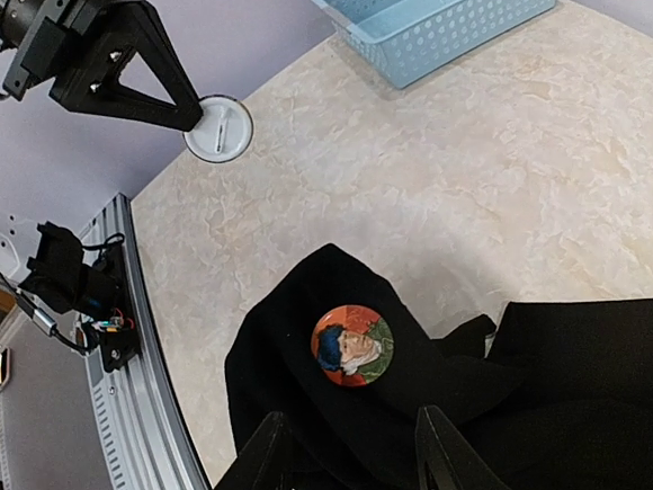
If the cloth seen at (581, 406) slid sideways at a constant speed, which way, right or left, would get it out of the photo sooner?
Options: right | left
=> right
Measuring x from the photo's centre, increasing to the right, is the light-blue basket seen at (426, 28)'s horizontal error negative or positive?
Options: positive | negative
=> positive
